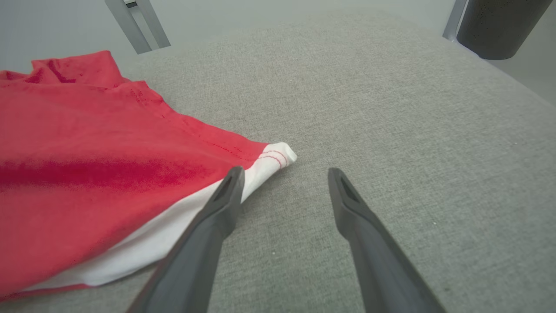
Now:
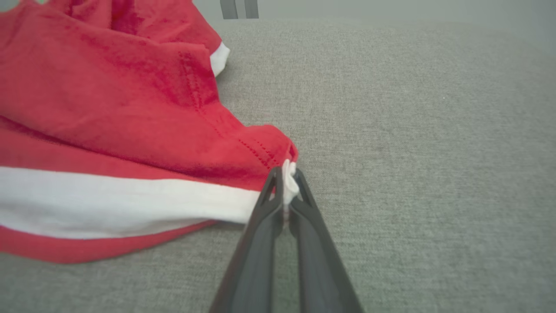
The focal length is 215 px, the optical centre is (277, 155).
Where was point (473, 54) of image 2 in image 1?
[325, 36]
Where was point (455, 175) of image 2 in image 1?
[289, 137]
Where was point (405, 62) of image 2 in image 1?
[266, 59]
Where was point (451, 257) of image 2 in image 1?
[279, 196]
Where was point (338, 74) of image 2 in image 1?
[210, 83]
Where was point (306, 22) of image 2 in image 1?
[191, 45]
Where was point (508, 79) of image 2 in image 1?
[348, 50]
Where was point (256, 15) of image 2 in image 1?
[168, 43]
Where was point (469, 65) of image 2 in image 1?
[319, 47]
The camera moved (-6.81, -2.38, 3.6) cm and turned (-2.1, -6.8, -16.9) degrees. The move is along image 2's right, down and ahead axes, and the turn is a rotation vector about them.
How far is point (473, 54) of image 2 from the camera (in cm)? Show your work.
In image 1: (325, 36)
Lens distortion: too large to triangulate
Depth by eye ≈ 20.5 cm
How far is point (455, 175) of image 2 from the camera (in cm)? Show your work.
In image 1: (289, 137)
Lens distortion: small
With the camera's turn undone = (289, 137) rotated by (2.1, 6.8, 16.9) degrees = (321, 137)
Disparity in x = 321 − 455 = -134 px
Pixels from centre = 321 − 277 = 44 px
Depth = (focal length × move right − pixels from centre × move ahead) ÷ disparity = (215 × (-6.81) − 44 × 3.6) ÷ (-134) = (-1464.15 − 158.4) ÷ (-134) = -1622.55 ÷ (-134) = 12.1 cm
